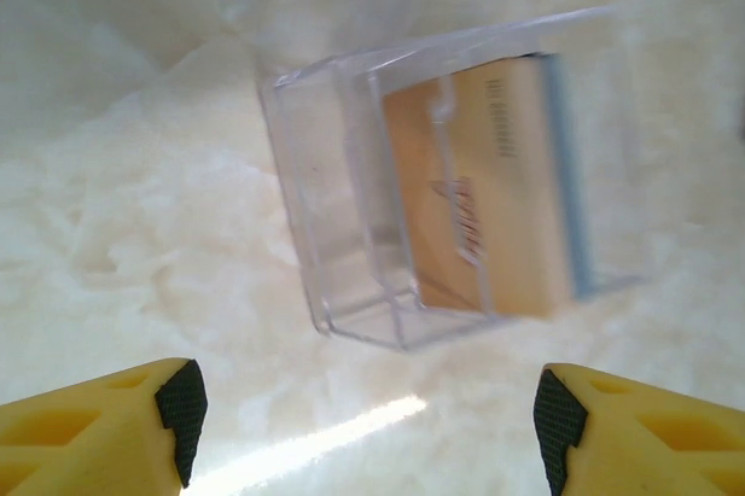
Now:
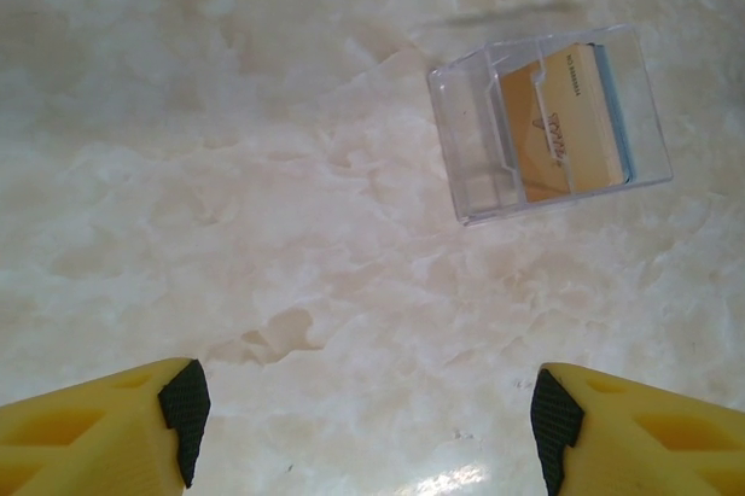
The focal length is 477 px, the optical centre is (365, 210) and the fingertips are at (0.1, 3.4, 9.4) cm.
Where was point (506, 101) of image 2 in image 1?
[393, 140]
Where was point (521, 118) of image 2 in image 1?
[413, 168]
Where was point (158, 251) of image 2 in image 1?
out of view
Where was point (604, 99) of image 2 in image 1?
[548, 165]
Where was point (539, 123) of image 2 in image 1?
[440, 188]
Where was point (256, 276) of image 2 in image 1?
out of view
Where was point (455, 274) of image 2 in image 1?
[312, 410]
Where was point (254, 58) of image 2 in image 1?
out of view
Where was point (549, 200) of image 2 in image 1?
[455, 313]
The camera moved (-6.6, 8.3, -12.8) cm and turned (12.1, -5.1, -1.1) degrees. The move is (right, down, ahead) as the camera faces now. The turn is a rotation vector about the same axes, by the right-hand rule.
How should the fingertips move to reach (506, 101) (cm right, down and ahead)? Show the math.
Same point in image 1: (393, 140)
Lens distortion: small
With the camera's turn undone = (393, 140) rotated by (-12.1, 5.1, 1.1) degrees = (436, 242)
Parallax in y = 242 - 101 = 141 px
Pixels from centre = 242 - 210 = 32 px
Depth = (focal length × move down - pixels from centre × move ahead) / parallax = (477 × 8.3 - 32 × (-12.8)) / 141 = (3959.1 - (-409.6)) / 141 = 4368.7 / 141 = 31.0 cm
Right of the camera = (x - centre x) × depth / focal length = (506 - 365) × 31.0 / 477 = 9.2 cm
Down from the camera = (y - centre y) × depth / focal length = (101 - 210) × 31.0 / 477 = -7.1 cm
Offset = (right, down, depth) - fingertips = (9.2, -7.1, 31.0) - (0.1, 3.4, 9.4) = (9.1, -10.5, 21.6) cm
Between the fingers? no
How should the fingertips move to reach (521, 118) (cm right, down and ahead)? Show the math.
Same point in image 1: (413, 168)
Lens distortion: small
With the camera's turn undone = (413, 168) rotated by (-12.1, 5.1, 1.1) degrees = (457, 271)
Parallax in y = 271 - 118 = 153 px
Pixels from centre = 271 - 210 = 61 px
Depth = (focal length × move down - pixels from centre × move ahead) / parallax = (477 × 8.3 - 61 × (-12.8)) / 153 = (3959.1 - (-780.8)) / 153 = 4739.9 / 153 = 31.0 cm
Right of the camera = (x - centre x) × depth / focal length = (521 - 365) × 31.0 / 477 = 10.1 cm
Down from the camera = (y - centre y) × depth / focal length = (118 - 210) × 31.0 / 477 = -6.0 cm
Offset = (right, down, depth) - fingertips = (10.1, -6.0, 31.0) - (0.1, 3.4, 9.4) = (10.0, -9.4, 21.6) cm
Between the fingers? no
